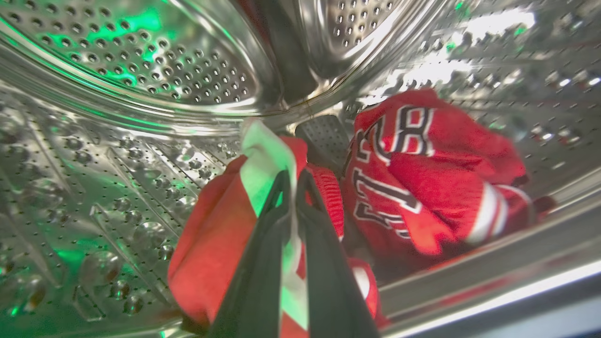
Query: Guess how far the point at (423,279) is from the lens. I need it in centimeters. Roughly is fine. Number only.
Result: 15
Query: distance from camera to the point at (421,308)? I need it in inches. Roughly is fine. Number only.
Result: 5
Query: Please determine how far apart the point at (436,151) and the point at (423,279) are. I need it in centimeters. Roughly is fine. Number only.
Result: 10
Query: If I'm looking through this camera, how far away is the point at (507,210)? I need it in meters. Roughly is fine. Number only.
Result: 0.15
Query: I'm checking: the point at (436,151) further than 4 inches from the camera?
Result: yes
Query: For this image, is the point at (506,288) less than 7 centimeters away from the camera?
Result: no
